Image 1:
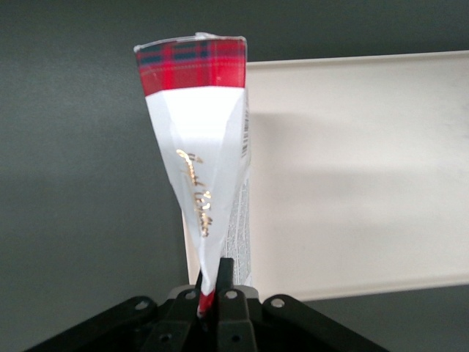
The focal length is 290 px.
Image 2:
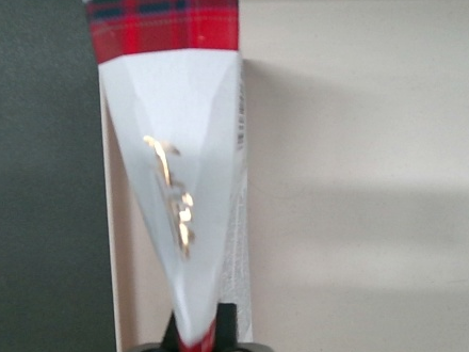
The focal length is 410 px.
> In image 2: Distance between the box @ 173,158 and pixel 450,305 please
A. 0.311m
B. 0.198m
B
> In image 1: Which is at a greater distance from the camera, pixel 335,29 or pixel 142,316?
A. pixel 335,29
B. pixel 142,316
A
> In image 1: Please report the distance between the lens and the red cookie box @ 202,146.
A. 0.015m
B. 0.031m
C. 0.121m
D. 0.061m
C
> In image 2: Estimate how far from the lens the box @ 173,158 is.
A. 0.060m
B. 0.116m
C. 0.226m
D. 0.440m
B
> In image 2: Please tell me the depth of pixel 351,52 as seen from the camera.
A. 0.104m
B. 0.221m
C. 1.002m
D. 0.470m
B
